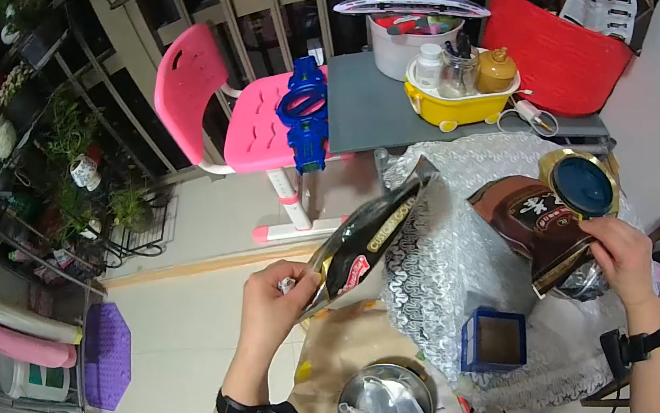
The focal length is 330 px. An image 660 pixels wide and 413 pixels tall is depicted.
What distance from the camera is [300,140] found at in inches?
29.51

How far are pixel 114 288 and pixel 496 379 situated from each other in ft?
5.209

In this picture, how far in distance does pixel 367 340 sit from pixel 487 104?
537mm

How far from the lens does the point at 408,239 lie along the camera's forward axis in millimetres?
552

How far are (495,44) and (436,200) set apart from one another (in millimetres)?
445

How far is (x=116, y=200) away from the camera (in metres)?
1.134

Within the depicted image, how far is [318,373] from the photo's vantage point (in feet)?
1.664

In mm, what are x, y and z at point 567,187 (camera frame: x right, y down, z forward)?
(448, -52, 506)

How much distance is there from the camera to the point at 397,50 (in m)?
0.708

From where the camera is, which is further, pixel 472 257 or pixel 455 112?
pixel 455 112

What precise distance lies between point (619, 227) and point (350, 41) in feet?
6.263

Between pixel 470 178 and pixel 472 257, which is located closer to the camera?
pixel 472 257

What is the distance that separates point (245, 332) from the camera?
12.68 inches

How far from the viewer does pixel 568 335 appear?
375mm

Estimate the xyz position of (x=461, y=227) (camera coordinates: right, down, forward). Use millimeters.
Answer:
(233, 35, 550)

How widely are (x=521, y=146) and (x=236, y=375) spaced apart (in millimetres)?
685

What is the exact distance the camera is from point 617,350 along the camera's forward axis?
268 millimetres

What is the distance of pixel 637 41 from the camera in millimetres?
376

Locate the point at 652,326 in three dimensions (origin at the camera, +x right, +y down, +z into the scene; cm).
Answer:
(37.6, 13.2, 22.3)

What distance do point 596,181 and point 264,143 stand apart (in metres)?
0.795
